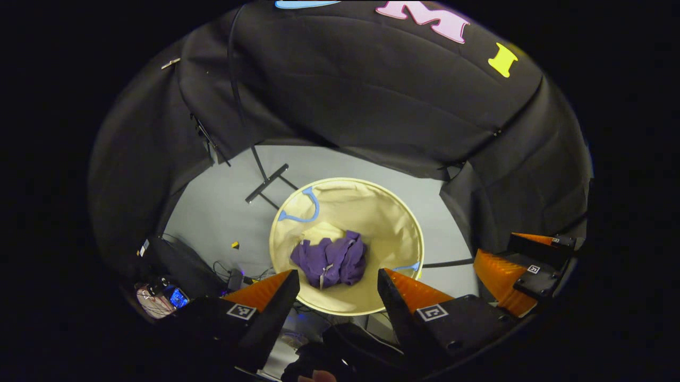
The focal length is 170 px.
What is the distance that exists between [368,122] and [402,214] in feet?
1.68

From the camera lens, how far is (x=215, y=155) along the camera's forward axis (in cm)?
89.5

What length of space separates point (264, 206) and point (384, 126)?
740mm

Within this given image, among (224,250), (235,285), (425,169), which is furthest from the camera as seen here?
(425,169)

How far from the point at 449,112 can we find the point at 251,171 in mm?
1089

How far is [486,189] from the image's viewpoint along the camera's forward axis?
2.557 ft

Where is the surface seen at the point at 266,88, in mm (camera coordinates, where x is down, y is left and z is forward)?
(-512, 314, 547)

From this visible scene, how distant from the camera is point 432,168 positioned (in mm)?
974

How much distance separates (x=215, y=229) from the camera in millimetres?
689

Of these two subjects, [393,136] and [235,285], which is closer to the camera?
[235,285]

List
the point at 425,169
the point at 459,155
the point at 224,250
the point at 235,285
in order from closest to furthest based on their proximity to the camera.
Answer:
the point at 235,285 → the point at 224,250 → the point at 459,155 → the point at 425,169

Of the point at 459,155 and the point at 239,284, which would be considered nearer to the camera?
the point at 239,284

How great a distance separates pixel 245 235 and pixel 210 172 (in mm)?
543

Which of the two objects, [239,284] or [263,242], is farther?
[263,242]

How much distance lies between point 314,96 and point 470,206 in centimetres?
119.0

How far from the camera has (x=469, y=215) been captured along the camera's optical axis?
0.92m

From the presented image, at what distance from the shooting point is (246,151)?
94.8cm

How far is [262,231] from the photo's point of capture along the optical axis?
74.5 cm

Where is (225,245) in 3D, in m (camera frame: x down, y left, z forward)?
(0.292, 0.565, 0.663)

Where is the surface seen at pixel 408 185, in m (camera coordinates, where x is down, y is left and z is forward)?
(-0.053, -0.431, 1.018)

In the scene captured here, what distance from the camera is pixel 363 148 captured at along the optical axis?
0.89 meters

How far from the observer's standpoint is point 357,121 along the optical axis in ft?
2.33

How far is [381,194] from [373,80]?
0.49 metres
